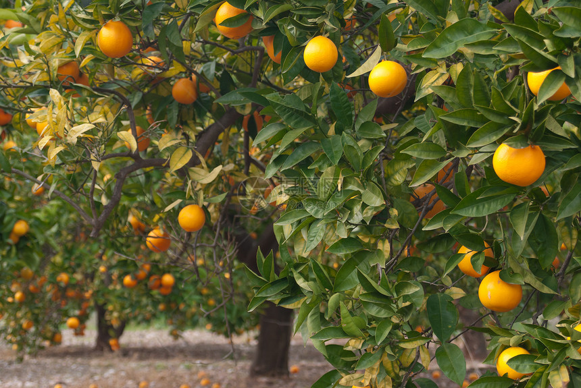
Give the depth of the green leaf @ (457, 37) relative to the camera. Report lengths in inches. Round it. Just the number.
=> 40
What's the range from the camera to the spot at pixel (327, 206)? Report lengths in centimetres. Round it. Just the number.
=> 113
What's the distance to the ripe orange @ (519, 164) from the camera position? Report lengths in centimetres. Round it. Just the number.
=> 94
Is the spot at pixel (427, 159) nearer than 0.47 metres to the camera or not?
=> No.
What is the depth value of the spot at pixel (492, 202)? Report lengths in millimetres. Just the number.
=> 993
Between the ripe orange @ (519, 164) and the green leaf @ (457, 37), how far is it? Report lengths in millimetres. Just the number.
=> 222
